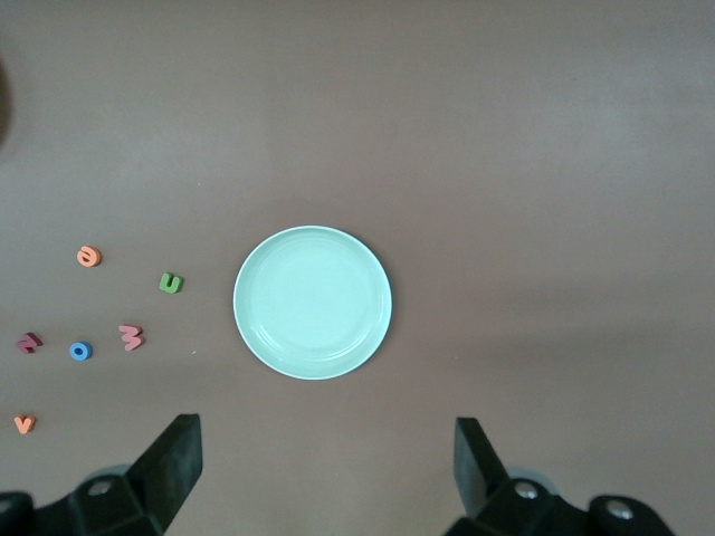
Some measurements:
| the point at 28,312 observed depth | 0.577 metres. |
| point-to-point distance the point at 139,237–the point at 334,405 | 0.341 metres. |
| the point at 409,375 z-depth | 0.581 metres. |
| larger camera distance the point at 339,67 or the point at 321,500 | The point at 321,500. |
